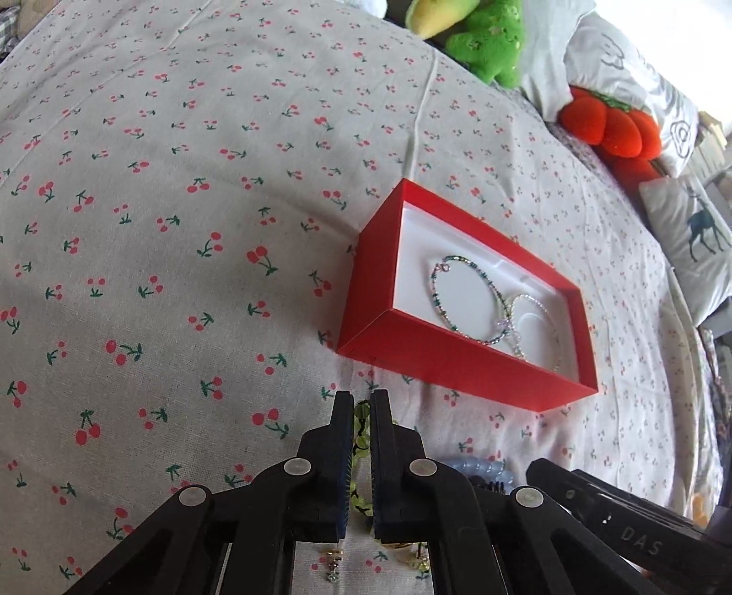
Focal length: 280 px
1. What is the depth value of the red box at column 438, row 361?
176 mm from the camera.
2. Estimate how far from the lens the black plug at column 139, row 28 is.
I don't see a black plug.
